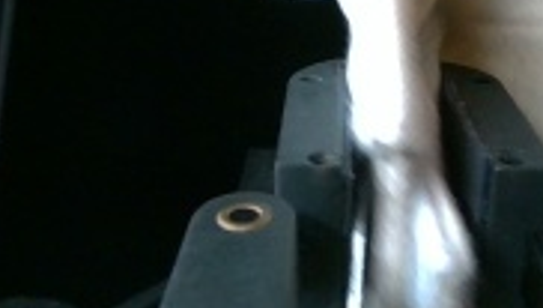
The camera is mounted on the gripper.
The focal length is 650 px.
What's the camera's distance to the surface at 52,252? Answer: I'd say 4.1 feet.
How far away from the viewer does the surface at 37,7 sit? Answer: Approximately 3.7 feet.
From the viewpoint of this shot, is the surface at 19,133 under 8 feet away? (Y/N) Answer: Y.
